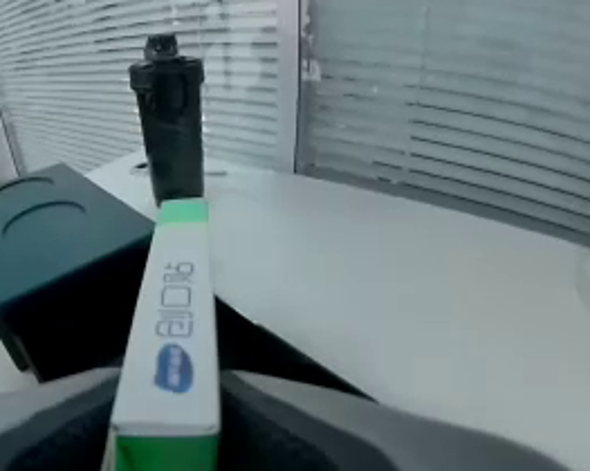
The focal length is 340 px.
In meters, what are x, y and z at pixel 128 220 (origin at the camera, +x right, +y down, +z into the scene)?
(-0.140, -0.011, 0.266)

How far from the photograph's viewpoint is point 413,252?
386 mm

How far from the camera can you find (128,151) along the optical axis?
698 millimetres

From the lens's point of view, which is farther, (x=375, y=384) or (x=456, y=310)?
(x=456, y=310)

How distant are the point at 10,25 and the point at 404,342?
118.4 centimetres

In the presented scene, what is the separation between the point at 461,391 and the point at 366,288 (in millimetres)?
120

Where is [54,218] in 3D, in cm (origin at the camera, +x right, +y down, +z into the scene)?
(-21.5, -1.2, 25.5)

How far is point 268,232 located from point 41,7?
82.2 centimetres

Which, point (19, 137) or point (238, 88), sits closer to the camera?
point (238, 88)

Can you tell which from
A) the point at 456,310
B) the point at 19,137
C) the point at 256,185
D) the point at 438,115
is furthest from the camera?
the point at 19,137

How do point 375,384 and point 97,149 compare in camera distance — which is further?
point 97,149

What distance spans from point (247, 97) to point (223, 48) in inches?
3.59

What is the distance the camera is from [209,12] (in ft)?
1.532

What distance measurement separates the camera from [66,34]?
1.926ft

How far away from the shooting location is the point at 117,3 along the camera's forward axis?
504 millimetres

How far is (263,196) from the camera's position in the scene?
470 millimetres

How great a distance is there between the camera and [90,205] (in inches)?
11.08

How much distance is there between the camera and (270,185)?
0.500 metres

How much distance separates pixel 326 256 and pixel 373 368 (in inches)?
5.33

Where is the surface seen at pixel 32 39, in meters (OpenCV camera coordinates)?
(-0.672, -0.545, 0.633)

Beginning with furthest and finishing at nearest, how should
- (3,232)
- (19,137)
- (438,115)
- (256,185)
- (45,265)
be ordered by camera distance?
(19,137)
(256,185)
(438,115)
(3,232)
(45,265)

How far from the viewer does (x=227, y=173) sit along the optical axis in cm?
52.9

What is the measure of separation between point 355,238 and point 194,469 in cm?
33.6
